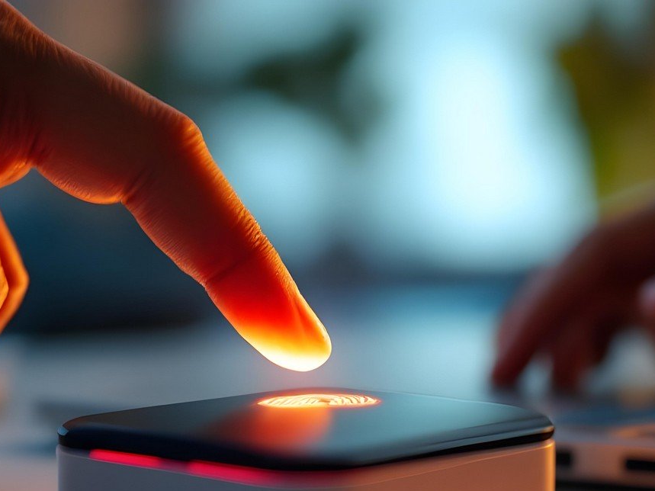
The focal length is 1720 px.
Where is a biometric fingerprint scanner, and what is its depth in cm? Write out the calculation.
Location: (303, 479)
Endpoints: (62, 487), (553, 473)
Size in the image = √((553 - 62)² + (487 - 473)²) = 491 px
True size ≈ 10.0 cm
Distance = focal length · true size / size in the image = 1720 · 10.0 / 491 = 35.0 cm
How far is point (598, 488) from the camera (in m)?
0.450
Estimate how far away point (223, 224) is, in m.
0.441
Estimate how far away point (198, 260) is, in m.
0.444
